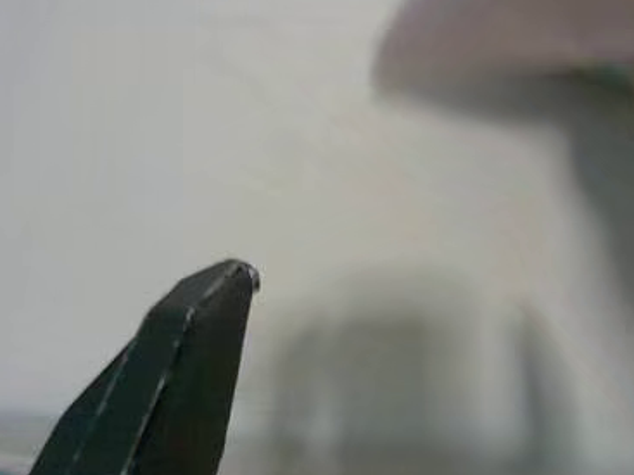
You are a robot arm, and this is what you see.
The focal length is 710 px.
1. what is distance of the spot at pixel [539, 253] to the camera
around 8.8 in
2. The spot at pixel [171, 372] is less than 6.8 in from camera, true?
yes
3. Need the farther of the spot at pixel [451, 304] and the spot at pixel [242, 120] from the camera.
the spot at pixel [242, 120]
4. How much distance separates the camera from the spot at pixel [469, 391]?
around 8.9 in
